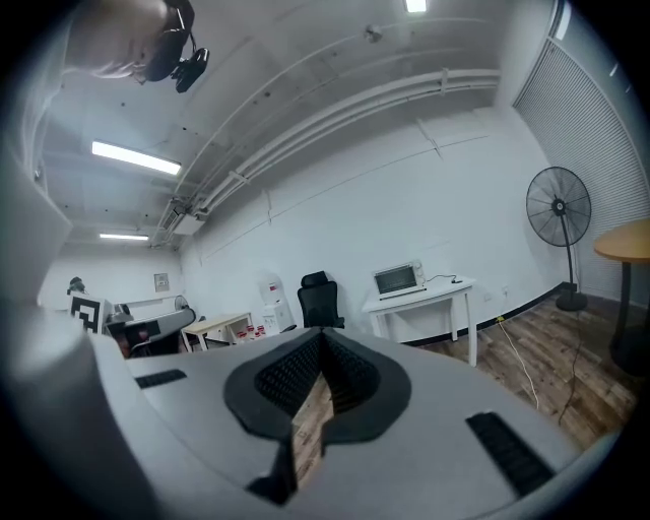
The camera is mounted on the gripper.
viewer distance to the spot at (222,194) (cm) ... 217
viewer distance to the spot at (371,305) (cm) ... 118
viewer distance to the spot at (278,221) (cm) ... 220
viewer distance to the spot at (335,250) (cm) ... 184
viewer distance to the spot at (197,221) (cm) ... 273
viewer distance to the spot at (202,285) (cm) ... 324
